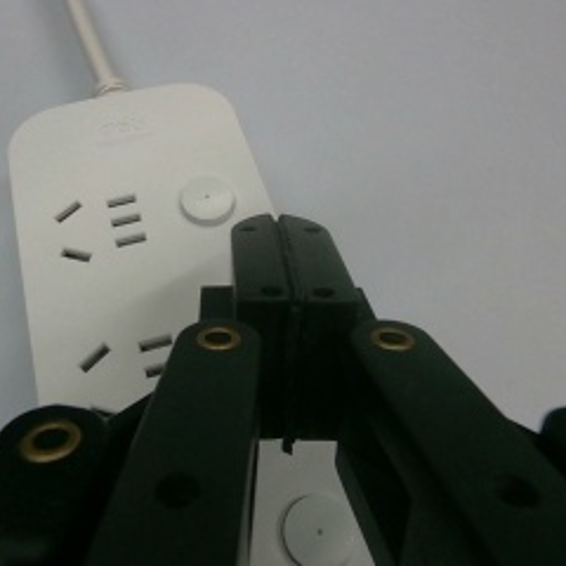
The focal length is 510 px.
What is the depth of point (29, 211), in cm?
14.1
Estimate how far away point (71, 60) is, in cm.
21.4
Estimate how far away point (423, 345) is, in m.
0.08
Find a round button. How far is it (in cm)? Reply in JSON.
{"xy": [208, 194], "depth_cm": 14.1}
